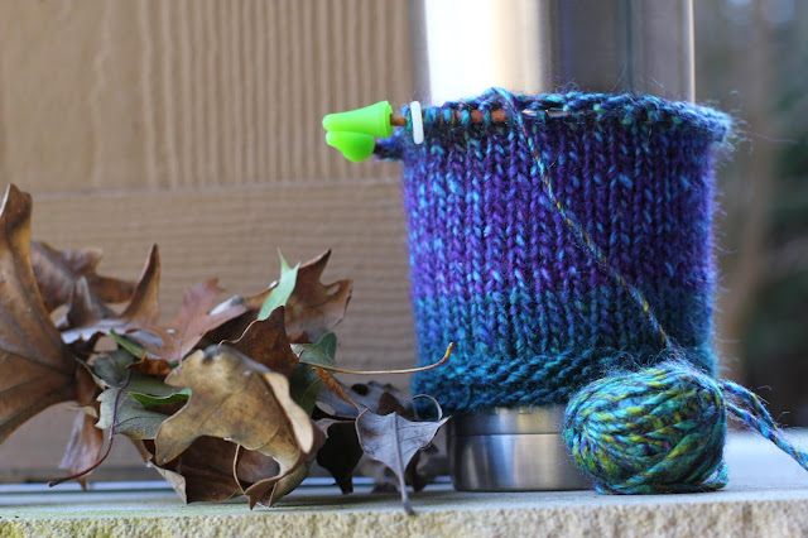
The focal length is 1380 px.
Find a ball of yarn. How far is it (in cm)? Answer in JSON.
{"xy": [649, 431], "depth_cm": 41.4}
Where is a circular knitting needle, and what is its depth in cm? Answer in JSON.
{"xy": [458, 114], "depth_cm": 46.6}
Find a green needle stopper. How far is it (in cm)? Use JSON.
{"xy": [359, 129], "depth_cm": 47.9}
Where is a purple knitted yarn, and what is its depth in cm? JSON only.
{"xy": [539, 257], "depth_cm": 46.7}
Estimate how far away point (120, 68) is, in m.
0.613
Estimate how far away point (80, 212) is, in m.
0.613
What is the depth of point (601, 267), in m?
0.466
